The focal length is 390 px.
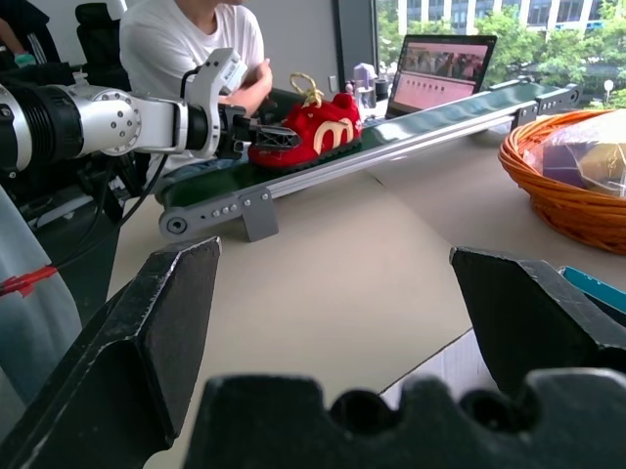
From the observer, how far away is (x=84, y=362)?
55 mm

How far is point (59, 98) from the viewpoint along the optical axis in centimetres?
31.0

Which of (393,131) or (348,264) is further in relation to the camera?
(393,131)

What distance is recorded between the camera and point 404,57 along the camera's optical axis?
938 millimetres

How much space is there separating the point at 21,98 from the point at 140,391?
0.322 m

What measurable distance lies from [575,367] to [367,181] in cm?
52.8

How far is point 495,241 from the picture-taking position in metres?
0.403

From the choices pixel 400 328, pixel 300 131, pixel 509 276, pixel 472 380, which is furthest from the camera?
pixel 300 131

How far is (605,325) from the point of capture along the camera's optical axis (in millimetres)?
61

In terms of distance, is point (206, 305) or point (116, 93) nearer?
point (206, 305)

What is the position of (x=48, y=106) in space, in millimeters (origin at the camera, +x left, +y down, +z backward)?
(205, -102, -299)

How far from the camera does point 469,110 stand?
61.2 cm

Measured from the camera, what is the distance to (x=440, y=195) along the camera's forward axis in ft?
1.651

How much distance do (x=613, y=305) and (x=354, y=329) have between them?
0.186 metres

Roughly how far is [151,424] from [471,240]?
40.3 centimetres

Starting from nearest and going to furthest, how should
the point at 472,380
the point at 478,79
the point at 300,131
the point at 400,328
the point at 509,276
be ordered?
the point at 509,276
the point at 472,380
the point at 400,328
the point at 300,131
the point at 478,79

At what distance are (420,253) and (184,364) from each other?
370 millimetres

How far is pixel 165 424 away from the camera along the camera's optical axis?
0.066 metres

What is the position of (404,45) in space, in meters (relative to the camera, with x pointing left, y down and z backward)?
(-0.234, -0.465, -0.937)

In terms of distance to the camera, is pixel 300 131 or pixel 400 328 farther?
pixel 300 131

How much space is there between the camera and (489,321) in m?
0.087

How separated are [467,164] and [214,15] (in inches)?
28.04

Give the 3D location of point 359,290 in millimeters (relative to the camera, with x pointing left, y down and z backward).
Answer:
(-50, 56, -384)
